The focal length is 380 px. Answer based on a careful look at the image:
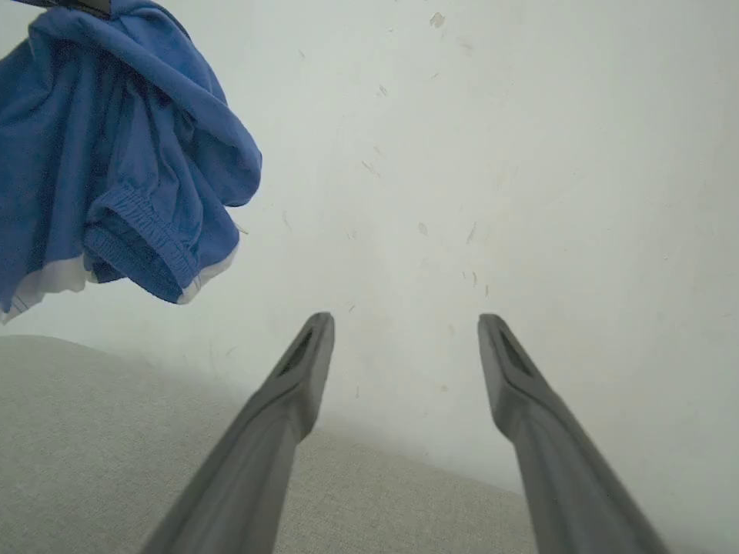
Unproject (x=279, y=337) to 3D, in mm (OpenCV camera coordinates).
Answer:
(-139, 93, 603)

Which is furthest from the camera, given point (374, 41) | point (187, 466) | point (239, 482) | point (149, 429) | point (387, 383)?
point (387, 383)

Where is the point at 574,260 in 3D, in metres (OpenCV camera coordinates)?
(0.238, -0.019, 0.423)

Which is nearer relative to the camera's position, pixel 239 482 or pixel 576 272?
pixel 239 482

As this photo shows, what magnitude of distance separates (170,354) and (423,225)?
51.0 centimetres

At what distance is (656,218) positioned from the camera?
385 millimetres

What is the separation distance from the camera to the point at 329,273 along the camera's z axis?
1.806ft

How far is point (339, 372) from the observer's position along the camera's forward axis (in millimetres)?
568

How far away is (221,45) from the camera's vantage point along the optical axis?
21.76 inches

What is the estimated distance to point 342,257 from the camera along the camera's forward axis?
1.765 feet

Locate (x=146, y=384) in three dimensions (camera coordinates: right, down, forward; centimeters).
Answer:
(-28.1, 13.6, 50.6)

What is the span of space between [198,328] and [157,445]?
305mm

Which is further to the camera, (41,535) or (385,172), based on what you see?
(385,172)

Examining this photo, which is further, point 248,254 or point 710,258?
point 248,254

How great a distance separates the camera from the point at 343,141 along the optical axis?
0.508m

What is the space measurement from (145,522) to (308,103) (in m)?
0.480

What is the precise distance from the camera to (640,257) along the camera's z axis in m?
0.396

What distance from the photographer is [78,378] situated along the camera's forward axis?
1.588 ft

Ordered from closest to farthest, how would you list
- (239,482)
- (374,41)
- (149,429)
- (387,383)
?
(239,482), (149,429), (374,41), (387,383)

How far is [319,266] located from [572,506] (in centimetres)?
51.2

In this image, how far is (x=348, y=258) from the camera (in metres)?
0.535

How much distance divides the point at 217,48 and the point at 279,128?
15.2cm

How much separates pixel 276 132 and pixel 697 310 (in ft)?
1.868
